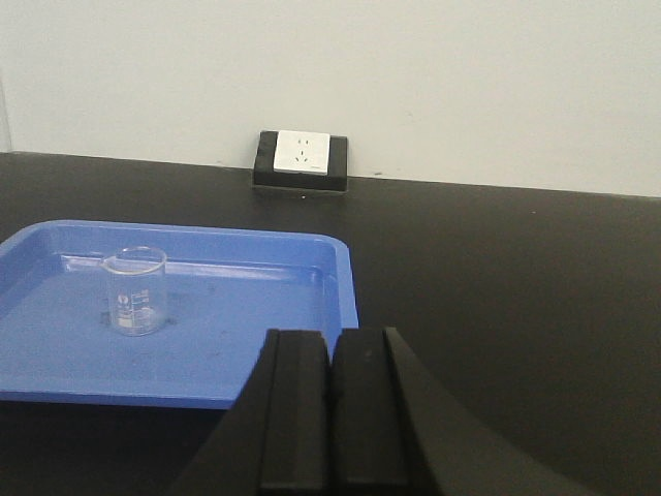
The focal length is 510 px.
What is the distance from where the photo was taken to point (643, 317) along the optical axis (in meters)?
0.517

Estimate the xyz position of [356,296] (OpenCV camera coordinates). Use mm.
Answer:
(26, 66, 511)

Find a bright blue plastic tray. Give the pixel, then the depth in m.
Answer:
(269, 299), 0.496 m

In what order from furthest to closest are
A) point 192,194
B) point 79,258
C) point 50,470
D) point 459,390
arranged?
point 192,194 → point 79,258 → point 459,390 → point 50,470

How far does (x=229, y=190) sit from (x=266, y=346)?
0.688 metres

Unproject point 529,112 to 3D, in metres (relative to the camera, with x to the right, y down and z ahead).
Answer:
(0.327, -0.195, 0.856)

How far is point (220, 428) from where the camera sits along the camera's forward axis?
8.3 cm

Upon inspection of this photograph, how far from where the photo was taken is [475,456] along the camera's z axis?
0.232 feet

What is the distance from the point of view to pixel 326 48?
818mm

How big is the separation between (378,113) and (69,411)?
0.656 m

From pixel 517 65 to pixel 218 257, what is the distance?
580 mm

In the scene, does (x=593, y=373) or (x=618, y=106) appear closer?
(x=593, y=373)

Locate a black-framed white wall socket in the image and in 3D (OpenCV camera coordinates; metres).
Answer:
(301, 157), at (-0.048, -0.117, 0.824)

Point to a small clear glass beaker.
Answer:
[135, 292]

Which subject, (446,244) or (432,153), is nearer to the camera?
(446,244)

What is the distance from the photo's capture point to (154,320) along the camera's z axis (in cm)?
42.4

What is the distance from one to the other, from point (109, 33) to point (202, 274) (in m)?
0.503

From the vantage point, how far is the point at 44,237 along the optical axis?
0.533m

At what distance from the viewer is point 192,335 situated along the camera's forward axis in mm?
428

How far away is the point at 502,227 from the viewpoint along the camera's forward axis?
718mm
